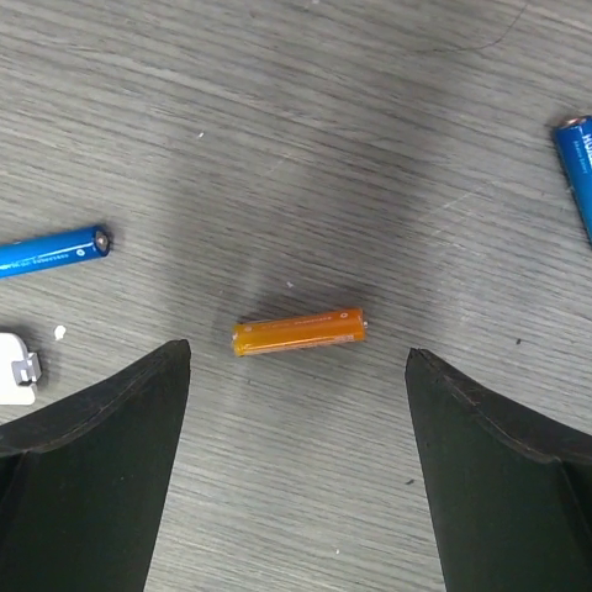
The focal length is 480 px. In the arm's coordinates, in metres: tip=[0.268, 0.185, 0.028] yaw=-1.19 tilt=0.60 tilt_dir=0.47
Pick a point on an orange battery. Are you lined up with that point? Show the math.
Orange battery: at (341, 326)
Where the gripper would land, going straight down: (297, 347)
Gap right in the picture ≈ 0.014 m
Gap up in the picture ≈ 0.007 m
Picture right, in the arm's axes = (cos(yaw), sin(yaw)) = (cos(-1.19), sin(-1.19)) = (0.372, -0.928)
Picture up, in the arm's axes = (-sin(yaw), cos(yaw)) = (0.928, 0.372)
Move = gap right × picture right + gap up × picture up = 0.014 × (0.372, -0.928) + 0.007 × (0.928, 0.372) = (0.012, -0.010) m
Goal = tip + move = (0.268, 0.185) + (0.012, -0.010) = (0.280, 0.175) m
Distance to move = √(0.012² + (-0.010)²) = 0.016 m
Lined up (within 0.02 m)? 0.016 < 0.02, so yes
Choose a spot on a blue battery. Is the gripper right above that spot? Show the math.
Blue battery: at (579, 144)
Where the gripper would land, going straight down: (297, 347)
Gap right in the picture ≈ 0.077 m
Gap up in the picture ≈ 0.062 m
Picture right, in the arm's axes = (cos(yaw), sin(yaw)) = (cos(-1.19), sin(-1.19)) = (0.372, -0.928)
Picture up, in the arm's axes = (-sin(yaw), cos(yaw)) = (0.928, 0.372)
Move = gap right × picture right + gap up × picture up = 0.077 × (0.372, -0.928) + 0.062 × (0.928, 0.372) = (0.086, -0.048) m
Goal = tip + move = (0.268, 0.185) + (0.086, -0.048) = (0.354, 0.137) m
Distance to move = √(0.086² + (-0.048)²) = 0.098 m
Lined up (within 0.02 m)? 0.098 ≥ 0.02, so no
